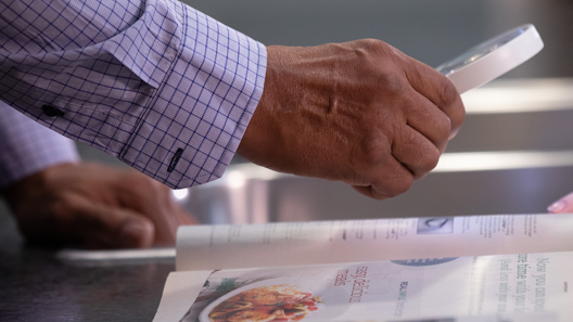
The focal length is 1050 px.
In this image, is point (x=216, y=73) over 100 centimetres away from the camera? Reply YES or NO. NO
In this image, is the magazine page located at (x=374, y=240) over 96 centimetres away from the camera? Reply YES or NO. NO
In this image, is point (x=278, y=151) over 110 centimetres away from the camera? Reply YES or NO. NO
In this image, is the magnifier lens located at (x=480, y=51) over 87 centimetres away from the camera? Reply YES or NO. NO
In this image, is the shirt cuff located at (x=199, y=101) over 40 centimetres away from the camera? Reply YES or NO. YES
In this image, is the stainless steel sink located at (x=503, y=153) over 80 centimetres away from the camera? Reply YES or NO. YES
